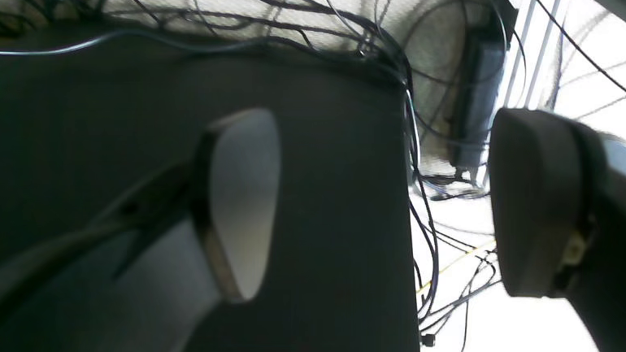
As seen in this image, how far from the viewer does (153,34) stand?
0.577 metres

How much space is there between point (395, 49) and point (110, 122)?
1.149ft

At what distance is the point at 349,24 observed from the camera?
58.7 cm

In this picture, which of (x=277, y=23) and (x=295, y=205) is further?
(x=277, y=23)

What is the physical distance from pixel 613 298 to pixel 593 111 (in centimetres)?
64.4

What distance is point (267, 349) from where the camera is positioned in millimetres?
260

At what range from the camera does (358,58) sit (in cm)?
59.6

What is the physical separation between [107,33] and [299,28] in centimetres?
23.2

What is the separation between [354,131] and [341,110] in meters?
0.044

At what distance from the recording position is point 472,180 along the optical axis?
0.656m

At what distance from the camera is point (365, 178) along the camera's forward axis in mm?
383

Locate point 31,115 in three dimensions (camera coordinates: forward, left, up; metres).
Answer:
(0.444, 0.246, 0.055)

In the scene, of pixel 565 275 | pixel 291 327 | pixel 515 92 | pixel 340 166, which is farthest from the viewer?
pixel 515 92

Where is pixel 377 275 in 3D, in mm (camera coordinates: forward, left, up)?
(300, -45, -68)

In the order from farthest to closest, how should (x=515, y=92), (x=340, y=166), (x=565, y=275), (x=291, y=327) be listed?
1. (x=515, y=92)
2. (x=340, y=166)
3. (x=291, y=327)
4. (x=565, y=275)

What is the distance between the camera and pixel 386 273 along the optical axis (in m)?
0.302

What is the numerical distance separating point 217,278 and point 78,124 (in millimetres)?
394

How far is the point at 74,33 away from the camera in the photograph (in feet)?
1.968

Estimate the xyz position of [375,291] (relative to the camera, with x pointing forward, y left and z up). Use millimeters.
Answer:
(290, -42, -76)

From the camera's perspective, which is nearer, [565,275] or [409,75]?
[565,275]

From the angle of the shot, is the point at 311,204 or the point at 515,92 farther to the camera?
the point at 515,92

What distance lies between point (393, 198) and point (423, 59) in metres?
0.302

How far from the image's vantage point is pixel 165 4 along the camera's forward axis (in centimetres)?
62.3
